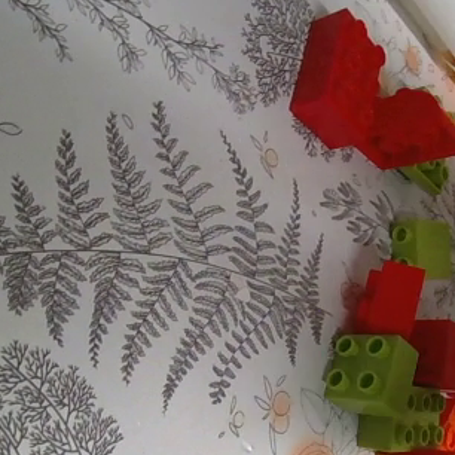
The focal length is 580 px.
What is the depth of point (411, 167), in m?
0.292
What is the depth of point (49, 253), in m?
0.163
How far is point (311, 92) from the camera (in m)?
0.238
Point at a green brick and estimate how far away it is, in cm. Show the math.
Location: (369, 376)
Edges: (332, 364), (410, 382)
Apparent size = √((410 − 332)² + (382 − 364)²) = 80 px
Physical size ≈ 3.5 cm
Distance from the camera = focal length × physical size ÷ apparent size = 580 × 3.5 ÷ 80 = 25.4 cm
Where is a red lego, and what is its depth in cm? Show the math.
Location: (336, 86)
Edges: (324, 142), (355, 19)
Apparent size = √((355 − 324)² + (142 − 19)²) = 127 px
Physical size ≈ 5.2 cm
Distance from the camera = focal length × physical size ÷ apparent size = 580 × 5.2 ÷ 127 = 23.7 cm
